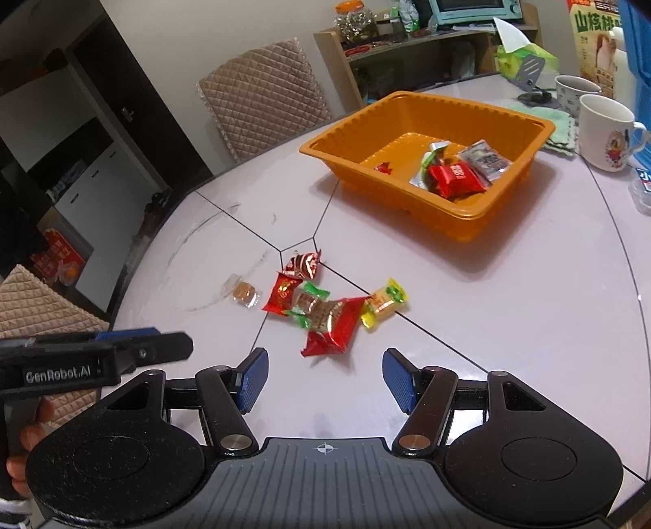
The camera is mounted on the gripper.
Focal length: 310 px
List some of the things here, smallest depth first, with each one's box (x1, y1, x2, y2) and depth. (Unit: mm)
1. red candy packet: [301, 297, 367, 357], 246 mm
2. yellow candy packet: [360, 278, 409, 329], 262 mm
3. green cloth: [503, 101, 577, 157], 285 mm
4. green candy packet: [282, 282, 330, 330], 289 mm
5. red candy packet: [428, 161, 486, 200], 300 mm
6. red candy packet: [262, 272, 303, 315], 308 mm
7. silver snack packet: [457, 140, 511, 184], 311 mm
8. orange plastic basket: [299, 92, 555, 241], 437 mm
9. beige quilted chair: [197, 39, 330, 161], 1013 mm

